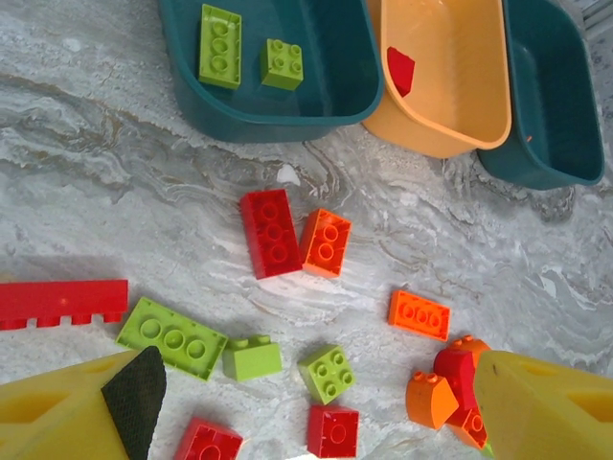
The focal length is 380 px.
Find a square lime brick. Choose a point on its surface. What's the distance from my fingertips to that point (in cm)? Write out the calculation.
Where the fingertips would meet: at (316, 372), depth ≈ 9.3 cm
Square lime brick: at (327, 373), depth ≈ 27.6 cm
Forward = object depth - fingertip depth = 27.6 - 9.3 = 18.3 cm
Right of the fingertips ≈ 1.0 cm
Down from the fingertips ≈ 7.0 cm
Total distance = √(forward² + right² + down²) = √(18.3² + 1.0² + 7.0²) = 19.6 cm
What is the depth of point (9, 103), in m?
0.23
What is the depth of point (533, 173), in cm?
40.7
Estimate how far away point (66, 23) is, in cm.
26.1
